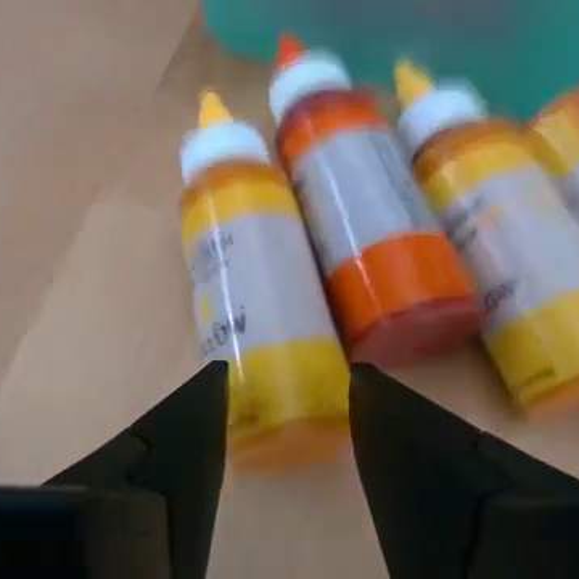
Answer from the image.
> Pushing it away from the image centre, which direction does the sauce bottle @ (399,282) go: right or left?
right
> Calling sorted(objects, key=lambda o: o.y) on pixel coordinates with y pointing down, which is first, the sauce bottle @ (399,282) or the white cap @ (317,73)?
the white cap
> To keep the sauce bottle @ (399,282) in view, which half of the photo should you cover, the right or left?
left
